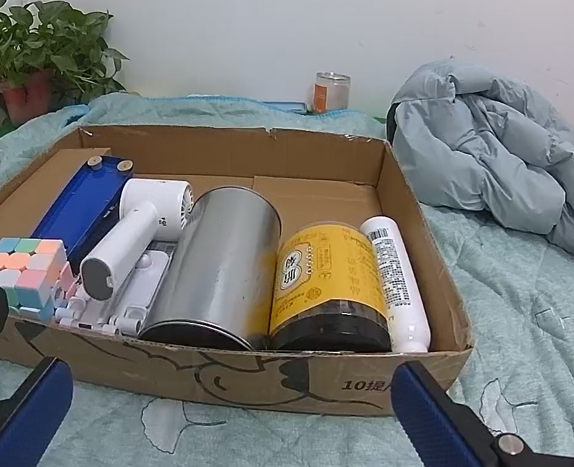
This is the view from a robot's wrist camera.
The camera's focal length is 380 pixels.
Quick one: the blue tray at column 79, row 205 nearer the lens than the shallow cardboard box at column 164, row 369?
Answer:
nope
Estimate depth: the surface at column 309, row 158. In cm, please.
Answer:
around 51.9 centimetres
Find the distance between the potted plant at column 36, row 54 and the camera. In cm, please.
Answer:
around 61.8 centimetres
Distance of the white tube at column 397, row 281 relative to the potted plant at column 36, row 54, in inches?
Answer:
around 32.0 inches
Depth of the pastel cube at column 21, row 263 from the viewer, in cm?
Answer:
around 22.2 centimetres
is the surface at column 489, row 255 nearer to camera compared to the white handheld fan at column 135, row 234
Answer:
nope
